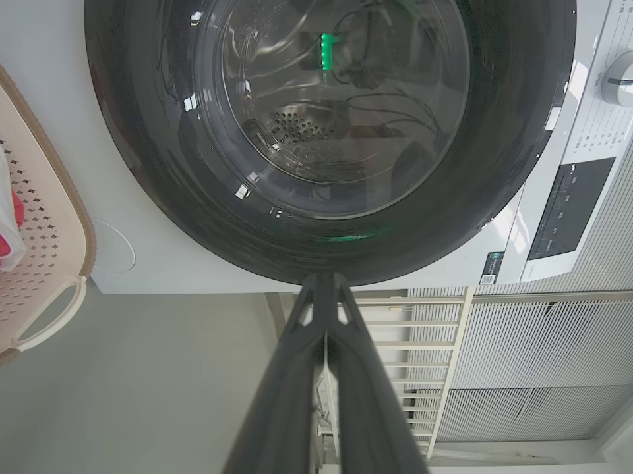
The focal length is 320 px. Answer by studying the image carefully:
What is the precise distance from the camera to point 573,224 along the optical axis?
47.4cm

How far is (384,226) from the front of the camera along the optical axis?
1.480ft

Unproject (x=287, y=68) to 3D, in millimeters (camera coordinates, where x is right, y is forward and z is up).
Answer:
(-36, 412, 211)

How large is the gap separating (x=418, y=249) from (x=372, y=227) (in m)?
0.071

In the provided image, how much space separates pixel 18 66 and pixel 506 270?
0.713 meters

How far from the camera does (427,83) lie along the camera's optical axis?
393 millimetres

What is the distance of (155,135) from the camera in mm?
374

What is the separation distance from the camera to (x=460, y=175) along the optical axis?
0.410 metres

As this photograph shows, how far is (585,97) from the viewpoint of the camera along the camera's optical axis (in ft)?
1.248

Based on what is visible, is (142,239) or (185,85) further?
(142,239)

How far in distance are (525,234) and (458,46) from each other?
285 mm

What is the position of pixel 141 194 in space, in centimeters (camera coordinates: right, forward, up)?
(-23.9, 44.7, 5.8)

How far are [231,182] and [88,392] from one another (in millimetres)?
492

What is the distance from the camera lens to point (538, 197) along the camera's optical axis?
446mm

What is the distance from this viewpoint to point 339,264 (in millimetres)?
455

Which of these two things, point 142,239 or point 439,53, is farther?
point 142,239

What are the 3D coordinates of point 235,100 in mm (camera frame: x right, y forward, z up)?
(-105, 427, 177)

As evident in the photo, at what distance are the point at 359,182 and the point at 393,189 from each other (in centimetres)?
5.0

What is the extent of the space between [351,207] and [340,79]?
0.167m

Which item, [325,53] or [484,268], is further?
[484,268]

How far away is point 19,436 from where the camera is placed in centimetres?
44.2
